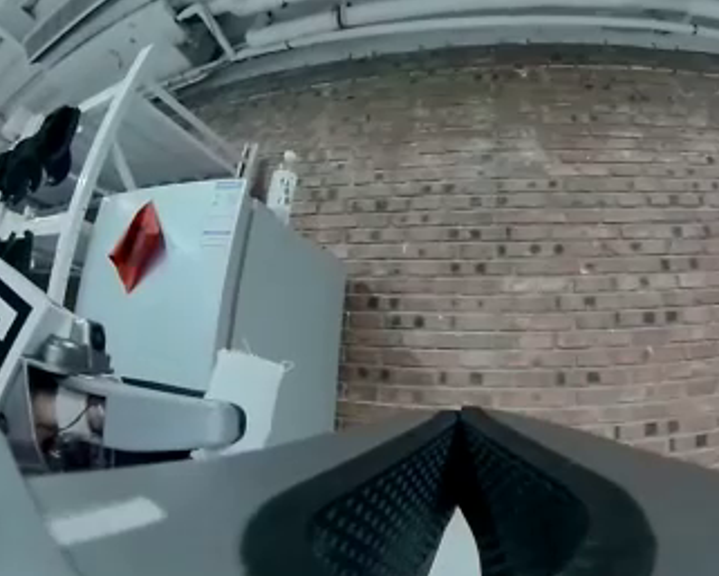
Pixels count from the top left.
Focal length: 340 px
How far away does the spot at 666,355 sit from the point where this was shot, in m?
0.748
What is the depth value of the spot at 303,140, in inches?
55.8
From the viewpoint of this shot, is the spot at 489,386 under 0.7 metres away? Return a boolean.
false
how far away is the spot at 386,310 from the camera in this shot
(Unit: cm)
112.7
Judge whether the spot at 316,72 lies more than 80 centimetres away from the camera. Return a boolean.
true
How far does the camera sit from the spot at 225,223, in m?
0.631
